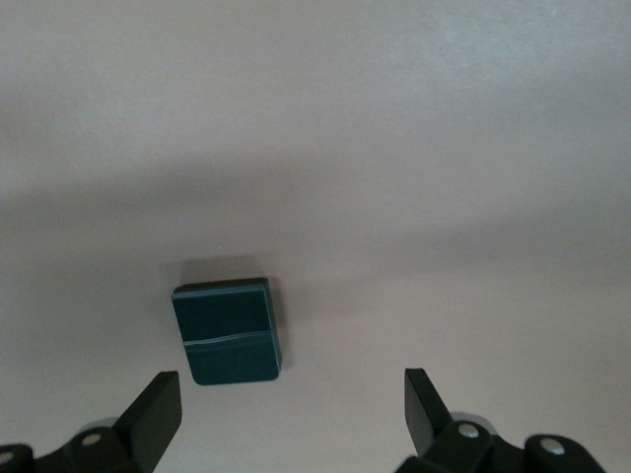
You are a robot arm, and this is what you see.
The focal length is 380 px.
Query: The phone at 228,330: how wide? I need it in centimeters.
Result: The physical width of the phone at 228,330 comes out to 7.0 cm.
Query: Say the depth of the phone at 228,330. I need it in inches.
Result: The phone at 228,330 lies at roughly 11.1 in from the camera.
